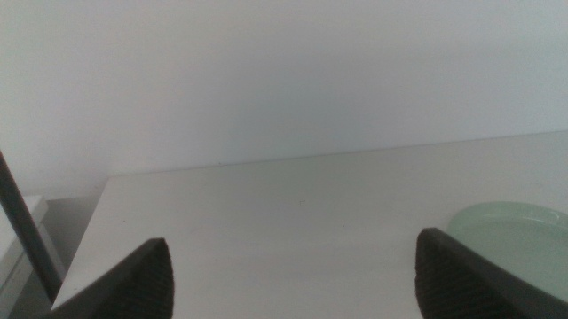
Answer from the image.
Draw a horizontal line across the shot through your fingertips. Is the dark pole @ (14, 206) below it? No.
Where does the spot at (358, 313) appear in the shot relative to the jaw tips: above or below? The spot at (358, 313) appears below the jaw tips in the shot.
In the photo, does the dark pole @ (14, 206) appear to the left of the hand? yes
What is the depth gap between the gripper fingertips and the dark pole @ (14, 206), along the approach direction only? That'd be 9.4 in.
